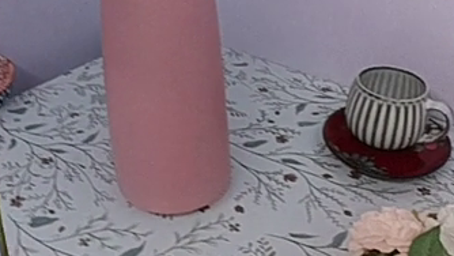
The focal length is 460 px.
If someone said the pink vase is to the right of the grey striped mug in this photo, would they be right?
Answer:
no
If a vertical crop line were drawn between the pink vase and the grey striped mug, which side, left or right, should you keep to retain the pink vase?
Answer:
left
